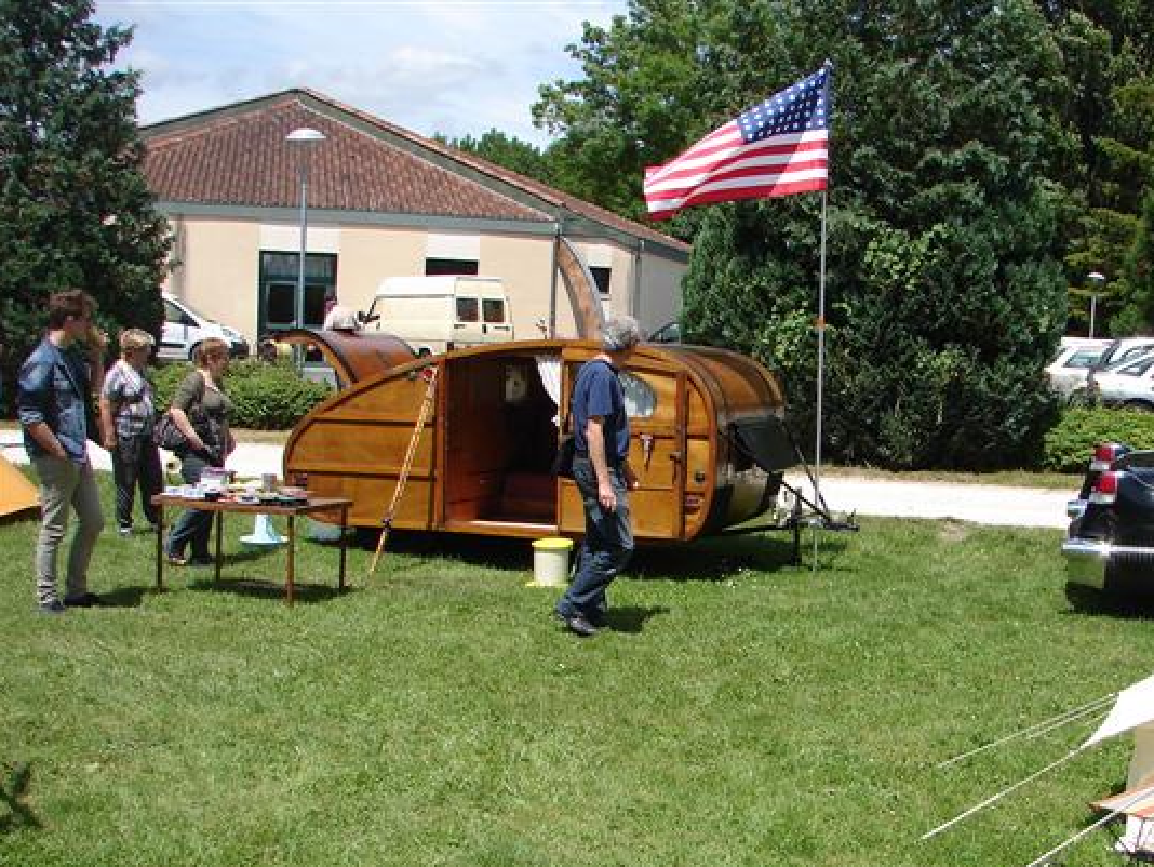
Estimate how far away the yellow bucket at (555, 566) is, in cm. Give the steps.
Edge pixels: (552, 537), (552, 588)
Actual span ≈ 35.2 cm
Span in the image = 588 - 537 = 51 px
Focal length ≈ 1490 px
Depth = focal length × actual span / span in the image = 1490 × 35.2 / 51 = 1028.4 cm
